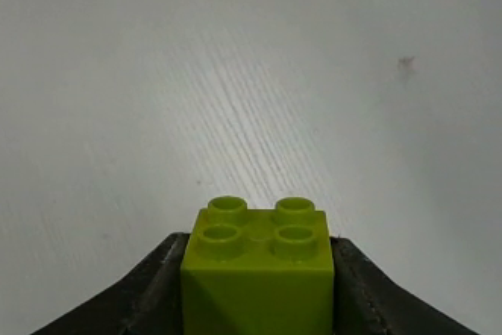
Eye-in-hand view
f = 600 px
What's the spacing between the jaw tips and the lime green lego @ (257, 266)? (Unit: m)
0.028 m
